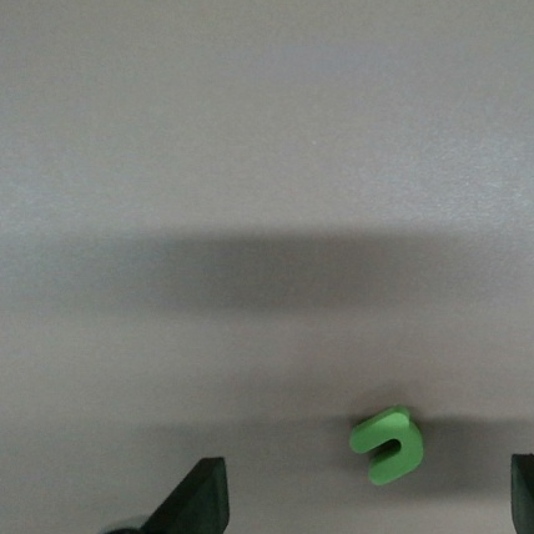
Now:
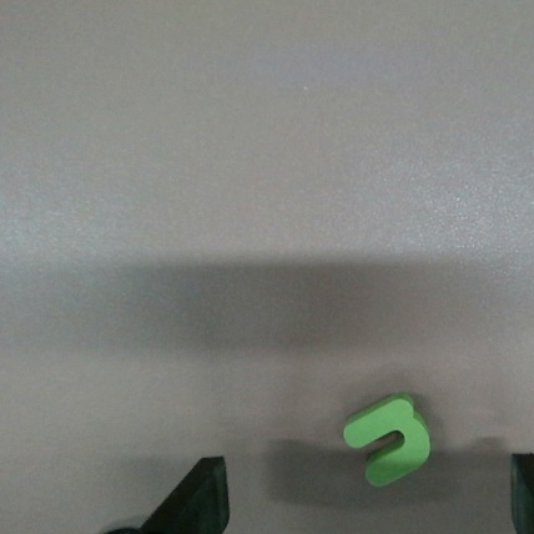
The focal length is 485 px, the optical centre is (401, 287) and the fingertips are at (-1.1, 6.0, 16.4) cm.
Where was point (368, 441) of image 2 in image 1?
[369, 447]
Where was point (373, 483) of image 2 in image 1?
[374, 482]
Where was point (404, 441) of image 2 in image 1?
[401, 447]
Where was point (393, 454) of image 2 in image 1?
[392, 459]
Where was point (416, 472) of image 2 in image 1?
[411, 472]
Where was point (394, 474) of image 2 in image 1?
[393, 475]
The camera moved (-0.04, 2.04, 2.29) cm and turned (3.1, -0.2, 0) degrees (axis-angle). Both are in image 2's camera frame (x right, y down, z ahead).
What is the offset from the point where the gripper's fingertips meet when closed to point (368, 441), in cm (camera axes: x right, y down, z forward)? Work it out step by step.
In image 1: (369, 447)
Lens distortion: small
With the camera's turn undone = (369, 447) rotated by (-3.1, 0.2, 0) degrees = (370, 477)
Parallax in y = 477 - 441 = 36 px
Pixels from centre = 477 - 287 = 190 px
Depth = (focal length * move down - pixels from centre * move ahead) / parallax = (485 * 2.04 - 190 * 2.29) / 36 = (989.4 - 435.1) / 36 = 554.3 / 36 = 15.4 cm
Right of the camera = (x - centre x) * depth / focal length = (368 - 401) * 15.4 / 485 = -1.0 cm
Down from the camera = (y - centre y) * depth / focal length = (441 - 287) * 15.4 / 485 = 4.9 cm
From the fingertips = (right, down, depth) - fingertips = (-1.0, 4.9, 15.4) - (-1.1, 6.0, 16.4) = (0.1, -1.1, -1.0) cm
Between the fingers? maybe
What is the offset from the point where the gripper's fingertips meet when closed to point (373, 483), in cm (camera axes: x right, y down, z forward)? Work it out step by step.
In image 1: (374, 482)
Lens distortion: small
With the camera's turn undone = (374, 482) rotated by (-3.1, 0.2, 0) degrees = (375, 513)
Parallax in y = 513 - 483 = 30 px
Pixels from centre = 513 - 287 = 226 px
Depth = (focal length * move down - pixels from centre * move ahead) / parallax = (485 * 2.04 - 226 * 2.29) / 30 = (989.4 - 517.54) / 30 = 471.86 / 30 = 15.7 cm
Right of the camera = (x - centre x) * depth / focal length = (373 - 401) * 15.7 / 485 = -0.9 cm
Down from the camera = (y - centre y) * depth / focal length = (483 - 287) * 15.7 / 485 = 6.3 cm
From the fingertips = (right, down, depth) - fingertips = (-0.9, 6.3, 15.7) - (-1.1, 6.0, 16.4) = (0.2, 0.3, -0.7) cm
Between the fingers? yes
